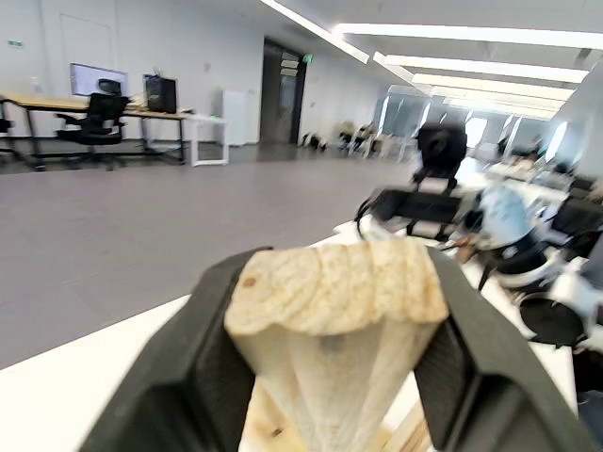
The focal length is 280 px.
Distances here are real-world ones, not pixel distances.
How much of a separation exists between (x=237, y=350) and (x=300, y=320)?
0.017 meters

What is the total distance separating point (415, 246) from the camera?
74 millimetres

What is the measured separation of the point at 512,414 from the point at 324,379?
0.038 meters

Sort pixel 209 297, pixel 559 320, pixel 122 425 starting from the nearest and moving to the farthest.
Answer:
1. pixel 122 425
2. pixel 209 297
3. pixel 559 320

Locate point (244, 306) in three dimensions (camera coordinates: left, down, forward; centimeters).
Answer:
(1.7, 1.5, 6.5)

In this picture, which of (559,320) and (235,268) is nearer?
(235,268)

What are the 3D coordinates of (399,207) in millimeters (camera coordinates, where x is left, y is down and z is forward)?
(-86, -35, 302)

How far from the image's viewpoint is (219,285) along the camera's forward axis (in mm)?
69

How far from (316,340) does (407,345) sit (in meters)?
0.021

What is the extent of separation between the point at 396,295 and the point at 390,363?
1.7 cm

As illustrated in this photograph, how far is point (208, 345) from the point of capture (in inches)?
2.28

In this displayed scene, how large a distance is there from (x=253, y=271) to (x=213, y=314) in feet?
0.046

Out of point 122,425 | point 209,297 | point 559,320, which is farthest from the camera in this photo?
point 559,320

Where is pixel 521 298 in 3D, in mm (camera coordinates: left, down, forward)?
(-268, 77, 380)

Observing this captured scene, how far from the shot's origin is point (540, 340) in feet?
1.263

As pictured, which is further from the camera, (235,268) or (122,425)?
(235,268)

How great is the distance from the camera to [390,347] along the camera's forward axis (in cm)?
6.4

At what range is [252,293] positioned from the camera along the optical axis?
0.220ft

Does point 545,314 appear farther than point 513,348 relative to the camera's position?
Yes

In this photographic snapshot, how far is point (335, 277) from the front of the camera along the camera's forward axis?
0.068 meters

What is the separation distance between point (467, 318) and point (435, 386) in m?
0.019

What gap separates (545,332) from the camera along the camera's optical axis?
1.238 ft

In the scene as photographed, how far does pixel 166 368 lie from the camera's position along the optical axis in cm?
5.3
